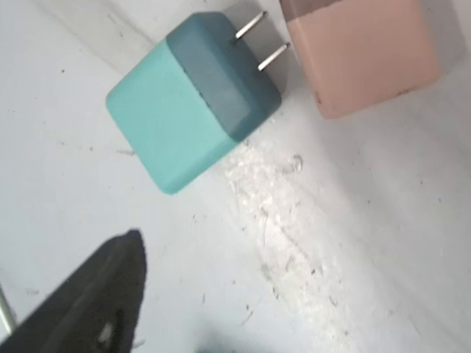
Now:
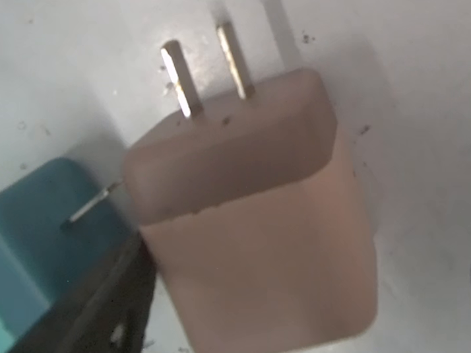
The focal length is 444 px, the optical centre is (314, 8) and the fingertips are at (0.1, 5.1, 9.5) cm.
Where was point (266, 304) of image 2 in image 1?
[371, 65]
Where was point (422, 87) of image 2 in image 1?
out of view
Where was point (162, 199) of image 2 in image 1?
[304, 0]
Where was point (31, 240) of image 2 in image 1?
[218, 42]
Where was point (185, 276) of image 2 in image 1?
[318, 52]
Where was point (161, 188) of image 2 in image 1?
out of view
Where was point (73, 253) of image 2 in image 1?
[239, 58]
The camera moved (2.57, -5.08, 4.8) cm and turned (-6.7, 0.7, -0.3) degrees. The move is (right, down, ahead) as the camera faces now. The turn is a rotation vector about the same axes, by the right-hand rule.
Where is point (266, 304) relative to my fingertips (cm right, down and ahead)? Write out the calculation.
Match in image 1: (371, 65)
Lens distortion: small
Corrected for the turn = (371, 65) rotated by (6.7, -0.7, 0.3) degrees = (365, 13)
Disparity in y = 13 - 304 = -291 px
Pixels from centre = 13 - 8 = 5 px
Depth = (focal length · move down - pixels from centre · move ahead) / disparity = (444 · (-5.08) - 5 · 4.8) / (-291) = (-2255.52 - 24) / (-291) = -2279.52 / (-291) = 7.8 cm
Right of the camera ≈ -0.9 cm
Down from the camera ≈ 4.9 cm
Offset = (right, down, depth) - fingertips = (-0.9, 4.9, 7.8) - (0.1, 5.1, 9.5) = (-1.0, -0.2, -1.7) cm
Between the fingers? yes
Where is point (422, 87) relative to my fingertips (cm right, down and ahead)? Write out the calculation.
Match in image 1: out of view, so can't triangulate
Estimated depth ≈ 10.0 cm
Right of the camera = (x - centre x) · depth / focal length = (422 - 314) · 10.0 / 444 = 2.4 cm
Down from the camera = (y - centre y) · depth / focal length = (87 - 8) · 10.0 / 444 = 1.8 cm
Offset = (right, down, depth) - fingertips = (2.4, 1.8, 10.0) - (0.1, 5.1, 9.5) = (2.3, -3.3, 0.5) cm
Between the fingers? no
